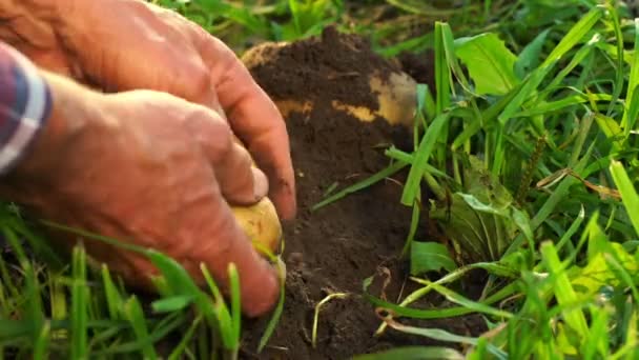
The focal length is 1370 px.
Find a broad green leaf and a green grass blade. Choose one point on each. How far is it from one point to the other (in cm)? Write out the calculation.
Broad green leaf: pixel (480, 216), depth ≈ 69.2 cm
Green grass blade: pixel (423, 159), depth ≈ 70.8 cm
Offset across the image ≈ 4.0 cm
Depth offset = 70.8 - 69.2 = 1.6 cm
Distance = √(offset across the image² + depth offset²) = √(4.0² + 1.6²) = 4.3 cm
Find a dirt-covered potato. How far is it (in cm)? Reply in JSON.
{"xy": [345, 75], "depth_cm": 80.7}
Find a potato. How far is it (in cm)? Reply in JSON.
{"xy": [387, 91], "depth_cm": 80.6}
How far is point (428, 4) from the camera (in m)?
0.988
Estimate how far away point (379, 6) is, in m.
1.005
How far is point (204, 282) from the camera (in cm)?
60.5
